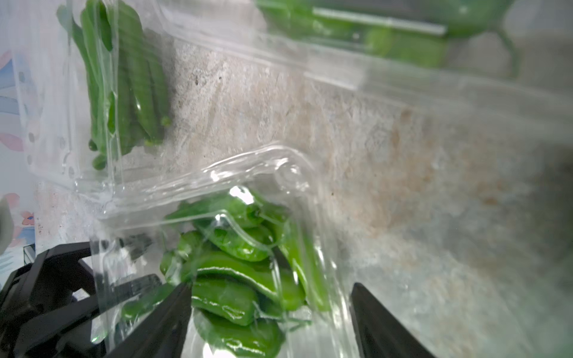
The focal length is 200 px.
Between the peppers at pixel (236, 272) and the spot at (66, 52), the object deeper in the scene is the spot at (66, 52).
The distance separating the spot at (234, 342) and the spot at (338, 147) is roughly 13.5 centimeters.
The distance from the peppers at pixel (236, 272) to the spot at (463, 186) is 13.6 centimeters.
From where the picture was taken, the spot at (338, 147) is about 12.9 centimeters away.
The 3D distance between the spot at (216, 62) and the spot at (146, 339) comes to 16.8 centimeters.
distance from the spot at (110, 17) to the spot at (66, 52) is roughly 23.7 centimeters
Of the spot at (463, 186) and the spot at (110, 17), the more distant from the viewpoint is the spot at (110, 17).
